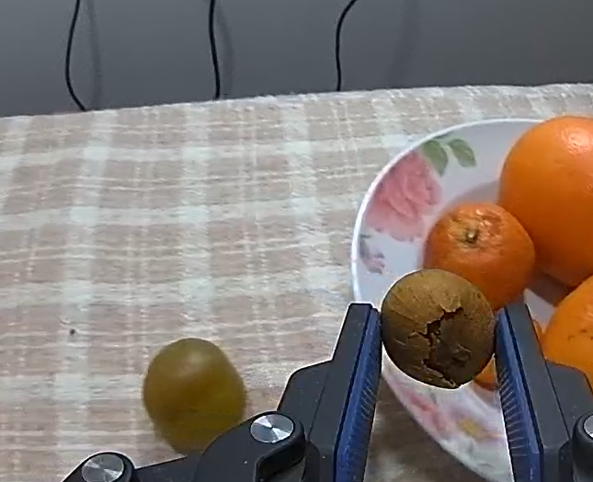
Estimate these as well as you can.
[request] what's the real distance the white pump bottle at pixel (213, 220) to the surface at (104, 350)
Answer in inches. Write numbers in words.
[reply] White pump bottle not visible
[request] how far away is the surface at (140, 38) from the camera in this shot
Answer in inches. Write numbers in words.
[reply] Eighteen inches
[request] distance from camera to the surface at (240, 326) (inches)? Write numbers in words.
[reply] Eight inches
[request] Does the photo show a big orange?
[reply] Yes
